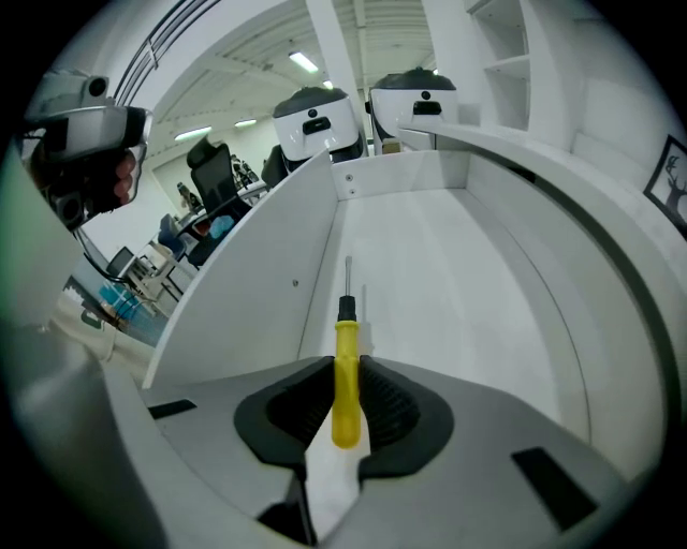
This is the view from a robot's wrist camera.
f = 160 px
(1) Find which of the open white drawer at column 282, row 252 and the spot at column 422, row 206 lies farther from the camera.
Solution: the spot at column 422, row 206
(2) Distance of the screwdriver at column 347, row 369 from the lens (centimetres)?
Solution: 10.6 centimetres
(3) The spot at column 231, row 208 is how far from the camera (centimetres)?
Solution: 87.4 centimetres
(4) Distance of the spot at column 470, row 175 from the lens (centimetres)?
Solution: 25.7 centimetres
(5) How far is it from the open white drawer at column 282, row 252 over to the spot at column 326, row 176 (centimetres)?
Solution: 21.3 centimetres
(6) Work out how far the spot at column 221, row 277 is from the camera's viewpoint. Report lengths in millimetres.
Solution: 81 millimetres
